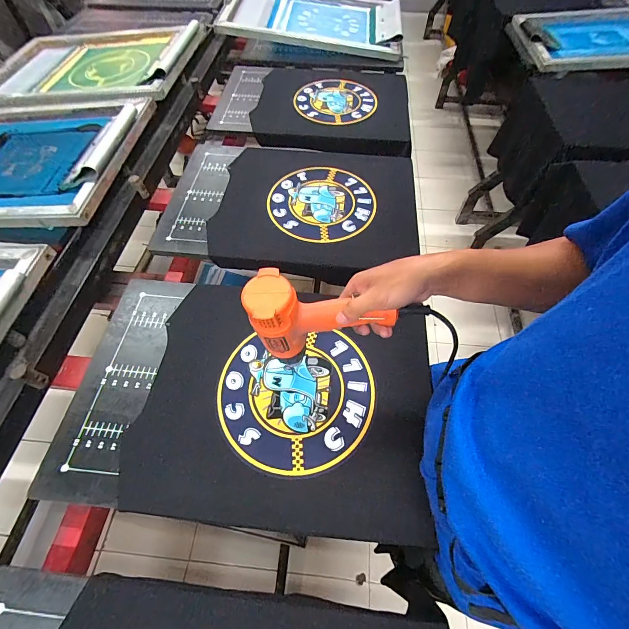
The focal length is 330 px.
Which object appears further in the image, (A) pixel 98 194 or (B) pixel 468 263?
(A) pixel 98 194

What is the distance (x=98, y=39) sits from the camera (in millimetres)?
1294

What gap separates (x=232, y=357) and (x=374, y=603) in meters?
1.038

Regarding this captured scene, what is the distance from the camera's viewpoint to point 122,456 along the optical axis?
512 mm

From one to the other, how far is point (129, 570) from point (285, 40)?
1.961m

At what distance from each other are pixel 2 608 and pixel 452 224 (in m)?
2.304

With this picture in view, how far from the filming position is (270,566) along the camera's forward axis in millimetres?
1163

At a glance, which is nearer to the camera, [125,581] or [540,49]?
[125,581]

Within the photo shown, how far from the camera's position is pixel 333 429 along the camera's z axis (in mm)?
536

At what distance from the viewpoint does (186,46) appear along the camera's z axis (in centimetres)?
116.1

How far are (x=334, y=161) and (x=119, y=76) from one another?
33.47 inches

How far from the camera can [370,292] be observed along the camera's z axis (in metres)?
0.375

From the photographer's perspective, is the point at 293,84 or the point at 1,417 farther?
the point at 293,84

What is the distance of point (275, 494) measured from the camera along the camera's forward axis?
48.4 cm

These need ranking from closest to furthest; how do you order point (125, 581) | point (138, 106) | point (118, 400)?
point (125, 581) < point (118, 400) < point (138, 106)

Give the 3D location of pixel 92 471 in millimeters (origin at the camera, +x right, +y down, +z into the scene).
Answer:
(-335, 237, 501)

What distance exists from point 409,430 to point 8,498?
1598mm

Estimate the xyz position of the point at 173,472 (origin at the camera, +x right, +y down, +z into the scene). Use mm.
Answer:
(-211, 237, 497)

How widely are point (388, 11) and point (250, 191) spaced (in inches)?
46.47

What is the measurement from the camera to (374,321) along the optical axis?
409 millimetres

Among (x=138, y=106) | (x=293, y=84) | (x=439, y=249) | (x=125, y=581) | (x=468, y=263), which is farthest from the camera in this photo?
(x=439, y=249)

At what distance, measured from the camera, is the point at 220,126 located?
1029 millimetres

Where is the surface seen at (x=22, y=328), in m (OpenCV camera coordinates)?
(-0.533, 0.025, 0.606)
